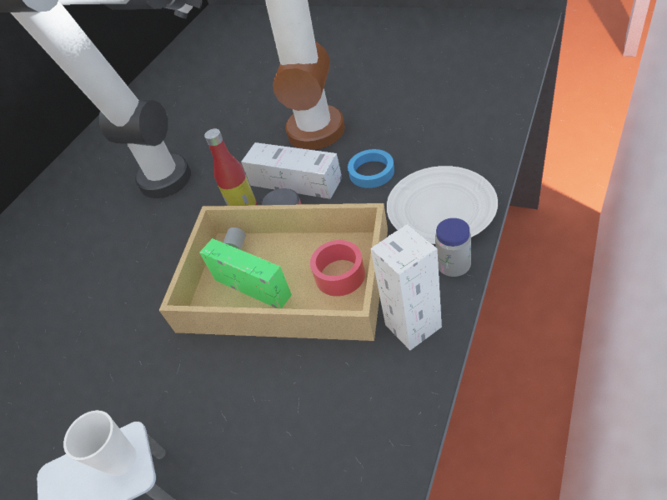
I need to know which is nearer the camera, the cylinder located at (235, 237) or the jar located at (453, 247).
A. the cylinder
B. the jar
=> B.
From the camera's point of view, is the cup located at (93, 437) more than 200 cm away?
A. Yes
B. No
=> B.
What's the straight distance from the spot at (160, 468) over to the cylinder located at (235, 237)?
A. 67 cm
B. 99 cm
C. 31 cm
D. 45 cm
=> D.
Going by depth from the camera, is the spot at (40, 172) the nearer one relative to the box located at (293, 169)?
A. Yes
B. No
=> B.
